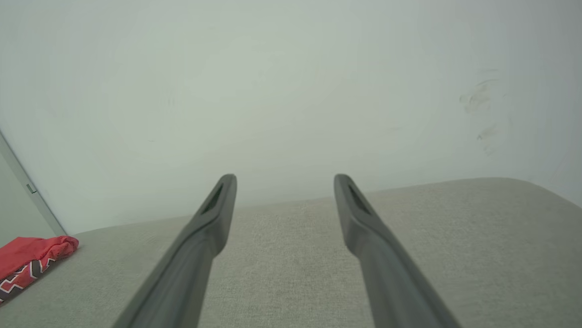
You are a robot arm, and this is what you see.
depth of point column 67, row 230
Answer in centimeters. I'd estimate 86.0cm.
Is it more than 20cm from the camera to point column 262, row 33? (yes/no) Yes.
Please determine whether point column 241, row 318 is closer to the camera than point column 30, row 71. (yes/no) Yes.
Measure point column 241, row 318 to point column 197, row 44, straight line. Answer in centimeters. I get 58.8cm.
